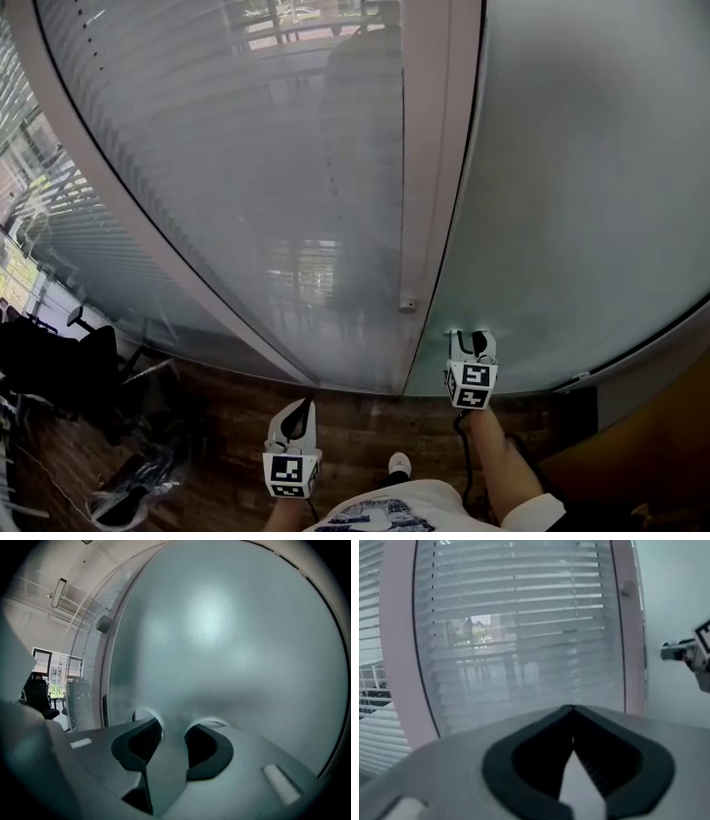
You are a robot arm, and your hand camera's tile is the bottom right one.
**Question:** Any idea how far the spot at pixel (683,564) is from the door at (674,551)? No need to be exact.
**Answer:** 2 inches

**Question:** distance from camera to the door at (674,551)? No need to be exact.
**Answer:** 8 inches

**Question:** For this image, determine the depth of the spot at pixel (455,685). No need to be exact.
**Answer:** 11 inches

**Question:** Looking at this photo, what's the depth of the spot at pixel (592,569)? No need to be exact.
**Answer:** 9 inches

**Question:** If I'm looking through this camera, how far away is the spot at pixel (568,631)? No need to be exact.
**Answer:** 10 inches

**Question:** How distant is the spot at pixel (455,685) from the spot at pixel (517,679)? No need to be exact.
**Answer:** 4 inches

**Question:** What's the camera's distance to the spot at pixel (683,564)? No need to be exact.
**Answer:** 9 inches

